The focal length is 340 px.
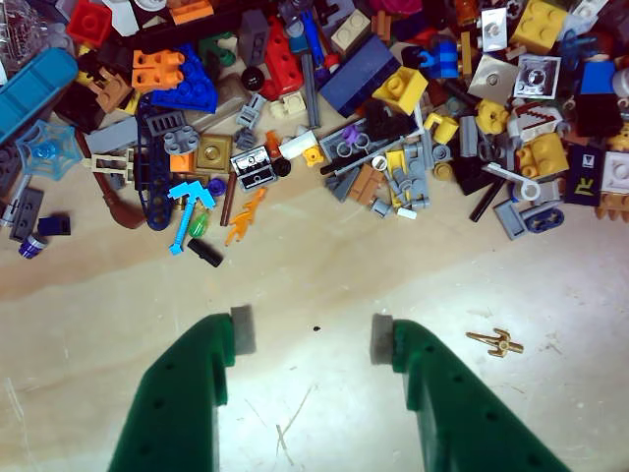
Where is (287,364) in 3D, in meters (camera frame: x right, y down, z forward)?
(-0.013, 0.064, 0.176)

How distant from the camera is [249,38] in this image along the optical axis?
0.502 feet

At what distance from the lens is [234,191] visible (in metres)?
0.171

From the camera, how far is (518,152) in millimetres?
165

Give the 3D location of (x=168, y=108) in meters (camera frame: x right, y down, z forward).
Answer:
(-0.065, -0.060, 0.155)

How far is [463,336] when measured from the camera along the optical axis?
0.561 ft

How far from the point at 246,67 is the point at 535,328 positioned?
190 mm

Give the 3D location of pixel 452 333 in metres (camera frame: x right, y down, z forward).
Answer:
(0.070, 0.047, 0.172)

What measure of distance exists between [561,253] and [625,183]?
4.4 cm

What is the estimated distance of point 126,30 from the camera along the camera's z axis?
0.149 m

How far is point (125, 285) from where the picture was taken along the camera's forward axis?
6.76 inches

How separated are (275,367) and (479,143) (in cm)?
15.1

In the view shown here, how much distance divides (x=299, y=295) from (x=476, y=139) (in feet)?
0.377

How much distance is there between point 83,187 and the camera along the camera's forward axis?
170mm

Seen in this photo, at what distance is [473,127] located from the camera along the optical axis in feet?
0.538

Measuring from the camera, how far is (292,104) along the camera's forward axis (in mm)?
167

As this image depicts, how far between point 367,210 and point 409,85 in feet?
0.204

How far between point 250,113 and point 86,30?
0.250ft
